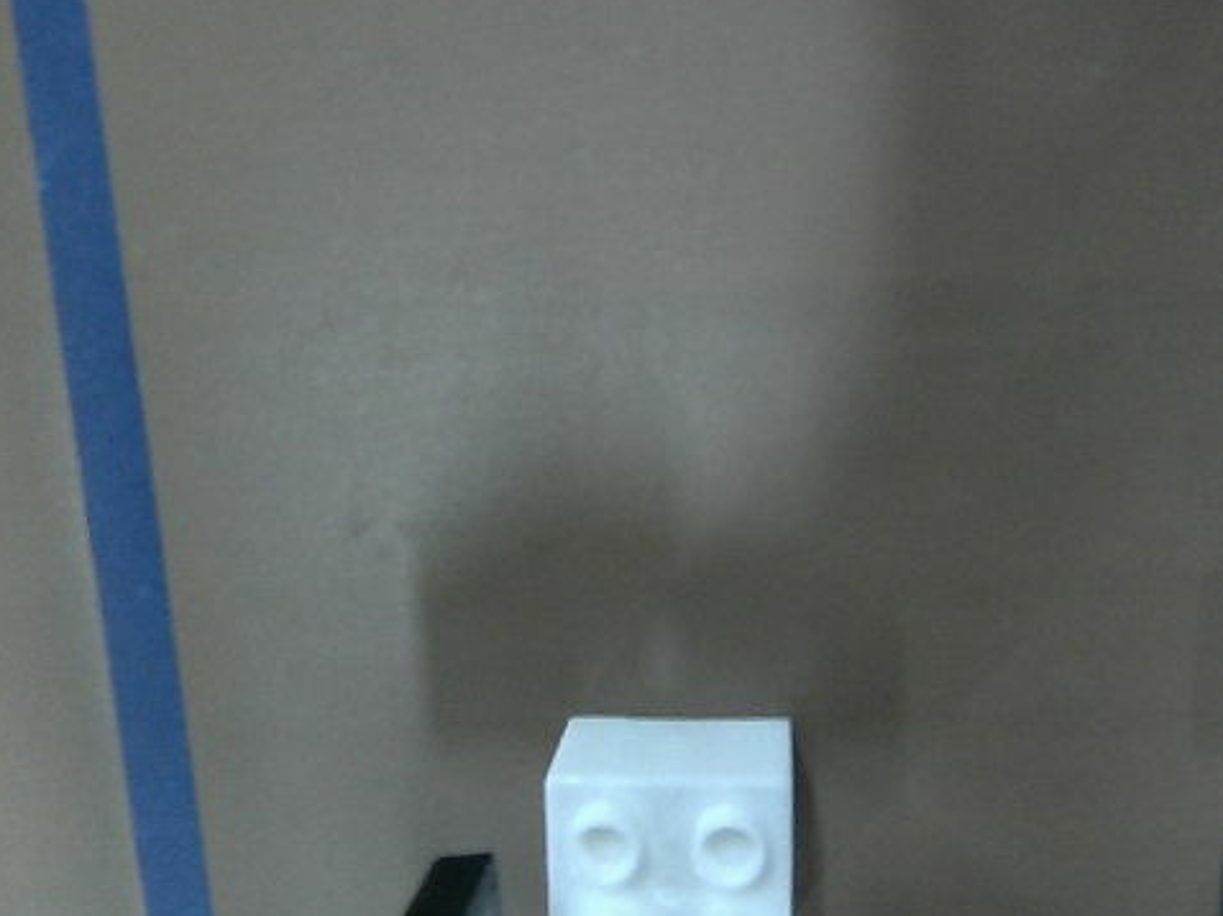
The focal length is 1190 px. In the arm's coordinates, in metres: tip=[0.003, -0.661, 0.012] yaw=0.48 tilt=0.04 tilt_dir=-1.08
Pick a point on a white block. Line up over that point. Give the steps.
White block: at (669, 812)
Going straight down, the gripper lands at: (859, 813)
Error right in the image ≈ -0.027 m
Error up in the image ≈ 0.009 m
Image right, in the arm's axes = (cos(yaw), sin(yaw)) = (cos(0.48), sin(0.48)) = (0.887, 0.462)
Image up, in the arm's axes = (-sin(yaw), cos(yaw)) = (-0.462, 0.887)
Move = error right · image right + error up · image up = -0.027 · (0.887, 0.462) + 0.009 · (-0.462, 0.887) = (-0.028, -0.004) m
Target = tip + move = (0.003, -0.661) + (-0.028, -0.004) = (-0.025, -0.665) m
Length of the move = √((-0.028)² + (-0.004)²) = 0.028 m
Lined up before the move (within 0.02 m)? 0.028 ≥ 0.02, so no
